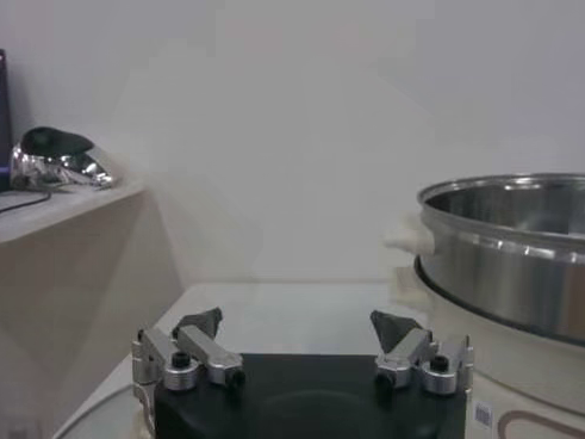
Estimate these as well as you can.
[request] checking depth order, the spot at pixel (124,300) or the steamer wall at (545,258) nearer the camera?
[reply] The steamer wall at (545,258)
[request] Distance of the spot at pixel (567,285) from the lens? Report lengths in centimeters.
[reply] 25.3 cm
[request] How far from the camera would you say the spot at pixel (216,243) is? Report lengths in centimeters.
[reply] 77.3 cm
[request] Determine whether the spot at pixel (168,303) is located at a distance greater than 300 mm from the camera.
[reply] Yes
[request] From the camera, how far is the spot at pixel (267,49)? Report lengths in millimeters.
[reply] 681 mm
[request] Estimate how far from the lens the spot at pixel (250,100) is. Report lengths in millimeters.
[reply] 703 mm
